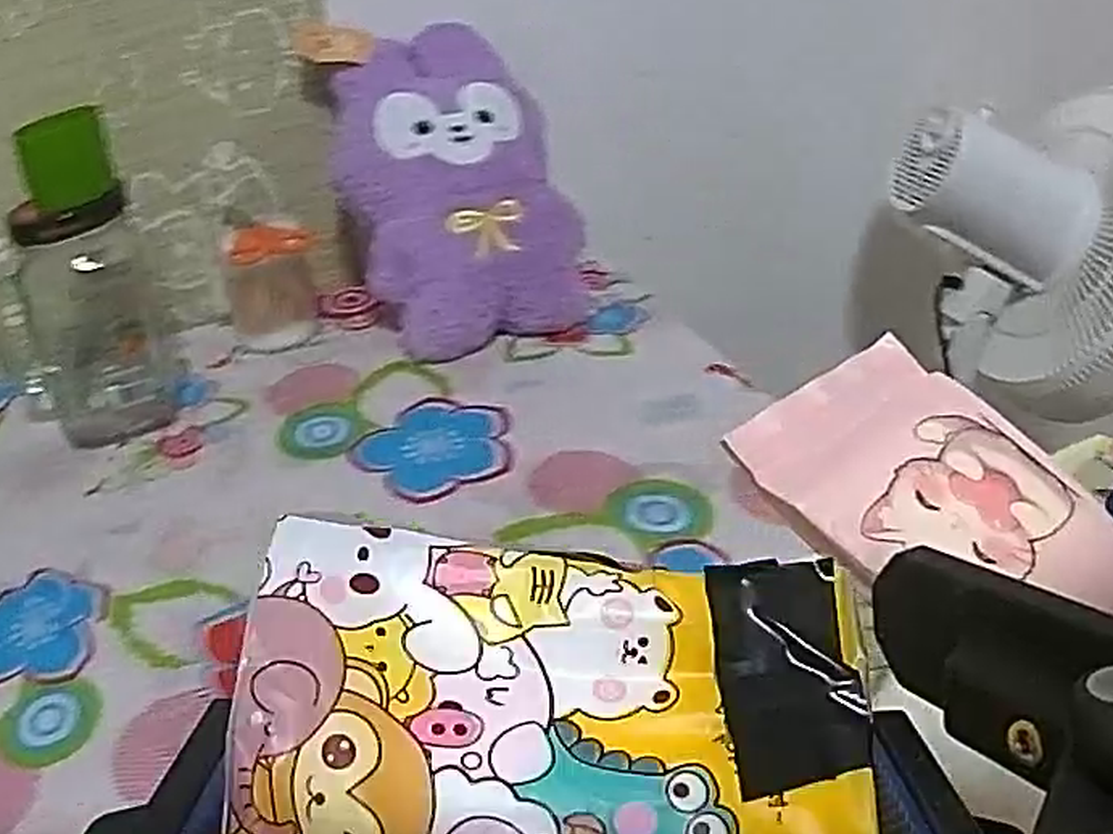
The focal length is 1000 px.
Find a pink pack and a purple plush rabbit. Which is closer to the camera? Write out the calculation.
Pink pack: pixel (885, 456), depth: about 13.7 cm
Purple plush rabbit: pixel (438, 165), depth: about 56.9 cm
Depths: 13.7 < 56.9
Answer: pink pack
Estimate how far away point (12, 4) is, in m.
0.512
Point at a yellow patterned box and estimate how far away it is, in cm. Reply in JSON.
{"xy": [492, 760], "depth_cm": 10.3}
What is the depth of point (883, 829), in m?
0.100
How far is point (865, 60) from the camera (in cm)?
77.1
